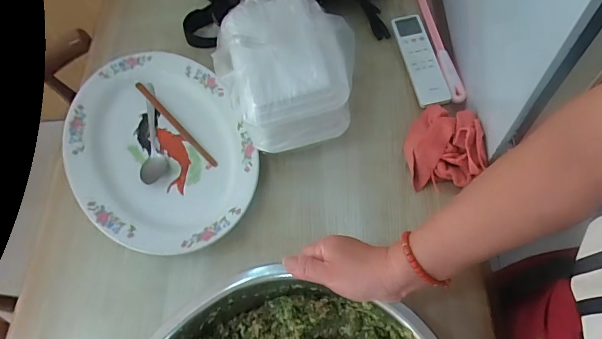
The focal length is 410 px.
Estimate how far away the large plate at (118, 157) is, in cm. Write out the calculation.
Edges: (159, 52), (159, 256)
Real size ≈ 29.5 cm
Size in pixels = 256 - 52 = 204 px
Distance from the camera = focal length * real size / size in pixels = 410 * 29.5 / 204 = 59.3 cm
